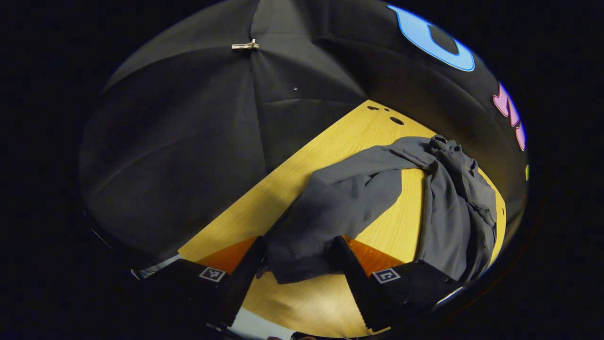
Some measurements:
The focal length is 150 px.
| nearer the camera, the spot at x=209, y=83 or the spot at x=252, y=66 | spot at x=209, y=83 |
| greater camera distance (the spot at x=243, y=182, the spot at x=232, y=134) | spot at x=243, y=182 |
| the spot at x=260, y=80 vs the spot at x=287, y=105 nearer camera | spot at x=260, y=80 |
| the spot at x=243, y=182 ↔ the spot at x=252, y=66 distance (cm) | 54.6 |
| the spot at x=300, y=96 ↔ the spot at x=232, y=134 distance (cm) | 31.6 |
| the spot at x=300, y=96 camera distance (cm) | 54.1 |
